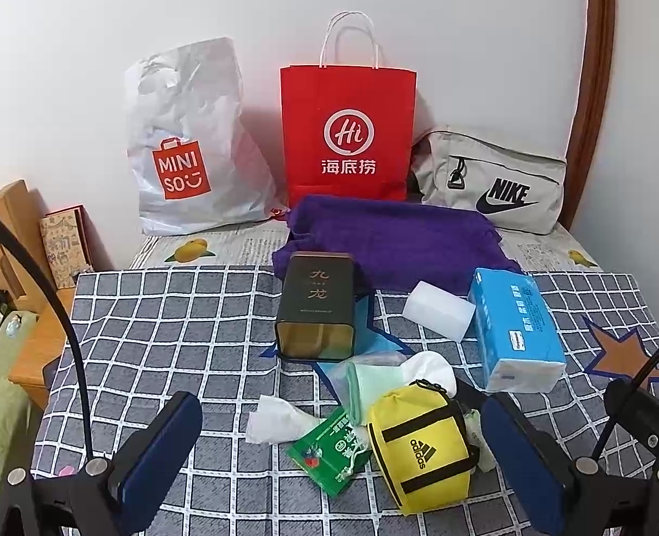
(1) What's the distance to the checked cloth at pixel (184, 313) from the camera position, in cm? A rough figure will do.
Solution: The camera is 41 cm from the checked cloth at pixel (184, 313).
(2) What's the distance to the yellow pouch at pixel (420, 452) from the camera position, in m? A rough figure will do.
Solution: The camera is 0.23 m from the yellow pouch at pixel (420, 452).
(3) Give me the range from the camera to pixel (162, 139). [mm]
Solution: Close to 440 mm.
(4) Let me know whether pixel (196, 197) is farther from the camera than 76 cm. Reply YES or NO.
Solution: NO
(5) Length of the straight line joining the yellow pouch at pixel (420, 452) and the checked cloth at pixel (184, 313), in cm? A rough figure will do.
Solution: I get 33 cm.
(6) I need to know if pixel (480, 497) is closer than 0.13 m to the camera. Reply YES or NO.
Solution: NO
